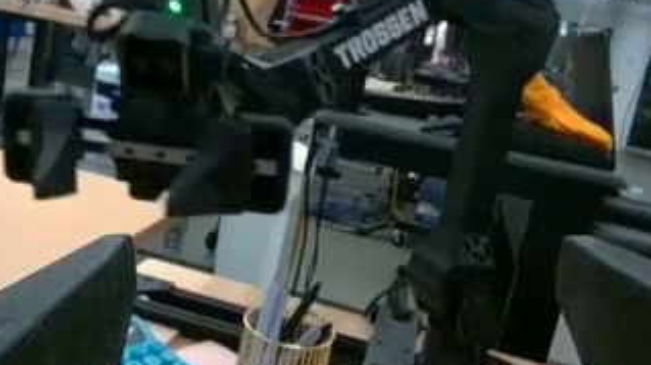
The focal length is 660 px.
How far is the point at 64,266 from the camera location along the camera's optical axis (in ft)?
0.298

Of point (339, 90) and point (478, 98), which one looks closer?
point (339, 90)

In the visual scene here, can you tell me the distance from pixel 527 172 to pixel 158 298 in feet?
1.794

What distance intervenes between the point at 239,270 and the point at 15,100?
2335 millimetres

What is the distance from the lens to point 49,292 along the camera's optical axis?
0.082 m

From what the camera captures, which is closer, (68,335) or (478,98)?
(68,335)

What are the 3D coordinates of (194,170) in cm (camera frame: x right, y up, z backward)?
(-7.8, 0.8, -38.9)

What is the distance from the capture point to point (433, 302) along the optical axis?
0.673m

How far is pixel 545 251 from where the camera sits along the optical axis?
101.0 cm

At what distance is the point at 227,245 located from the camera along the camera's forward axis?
2.695m

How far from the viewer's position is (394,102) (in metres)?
1.128

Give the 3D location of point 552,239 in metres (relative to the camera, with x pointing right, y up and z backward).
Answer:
(0.334, -0.083, -1.004)

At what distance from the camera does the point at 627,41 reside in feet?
16.693

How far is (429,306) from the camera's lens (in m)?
0.683

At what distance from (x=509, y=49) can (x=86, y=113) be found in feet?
1.229

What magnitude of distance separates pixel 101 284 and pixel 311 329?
0.464 m

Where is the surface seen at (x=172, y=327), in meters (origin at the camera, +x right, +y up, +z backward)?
(-0.167, -0.157, -0.718)

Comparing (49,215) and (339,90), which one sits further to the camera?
(49,215)

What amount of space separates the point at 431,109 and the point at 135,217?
529 millimetres

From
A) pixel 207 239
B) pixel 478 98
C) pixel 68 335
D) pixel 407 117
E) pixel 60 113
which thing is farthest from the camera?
pixel 207 239

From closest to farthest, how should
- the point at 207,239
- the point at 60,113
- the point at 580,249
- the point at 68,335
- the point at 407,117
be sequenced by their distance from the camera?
1. the point at 68,335
2. the point at 580,249
3. the point at 60,113
4. the point at 407,117
5. the point at 207,239

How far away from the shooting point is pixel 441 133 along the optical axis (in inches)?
39.97

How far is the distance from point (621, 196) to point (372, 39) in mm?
671
